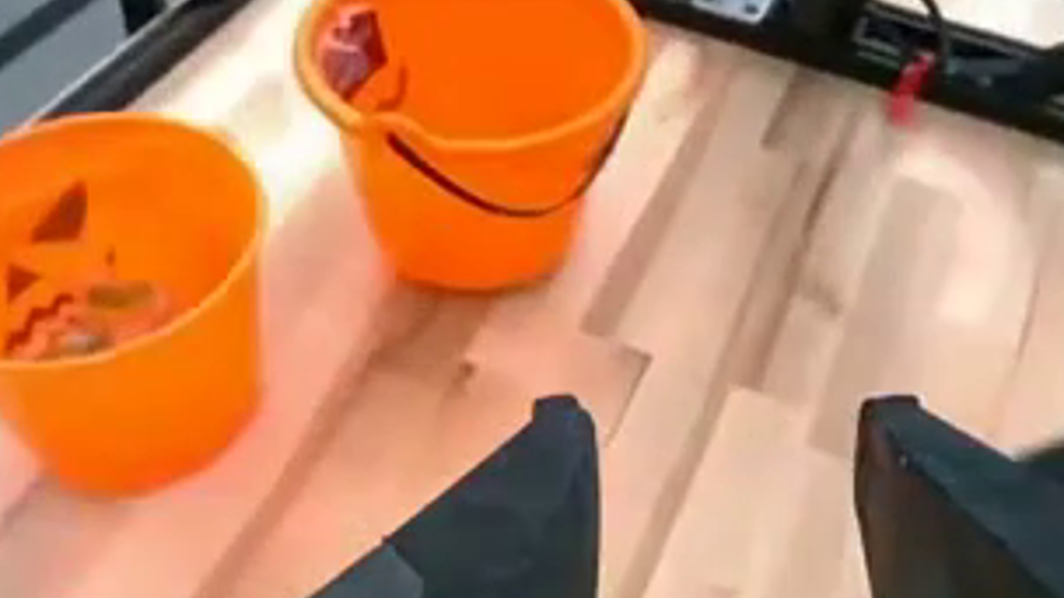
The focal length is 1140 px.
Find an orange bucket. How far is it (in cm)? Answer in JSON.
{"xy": [96, 215], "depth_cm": 54.2}
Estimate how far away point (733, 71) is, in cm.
77.1
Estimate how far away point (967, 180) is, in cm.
71.8
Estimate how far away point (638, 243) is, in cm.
65.1
